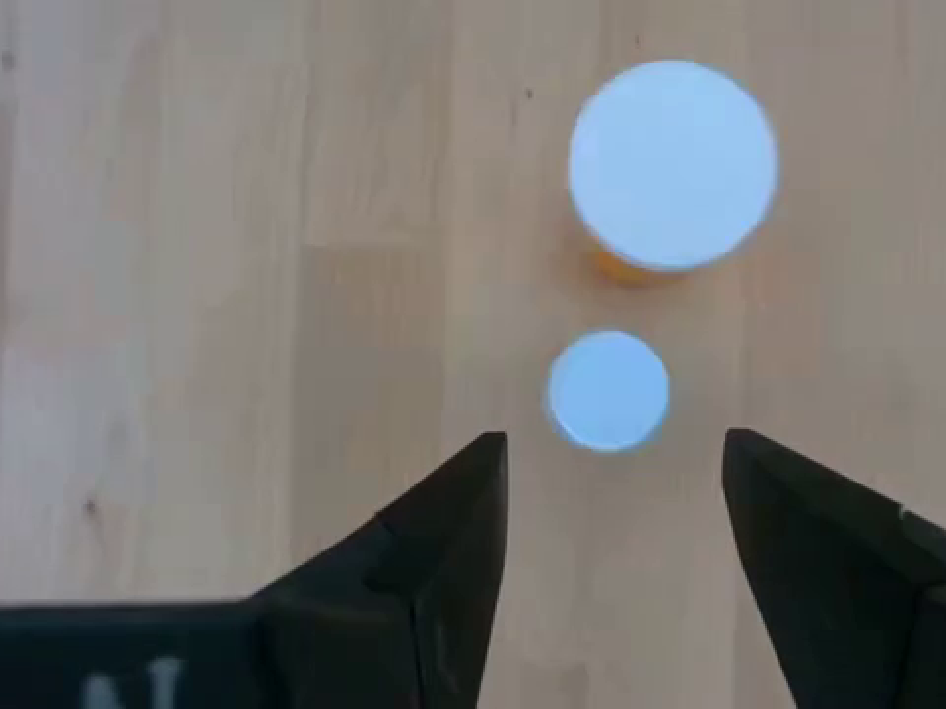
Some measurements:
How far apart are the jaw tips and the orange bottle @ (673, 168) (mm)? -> ~64 mm.
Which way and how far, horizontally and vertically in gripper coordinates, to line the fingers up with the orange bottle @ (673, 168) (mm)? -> Right: 12 mm and up: 45 mm.
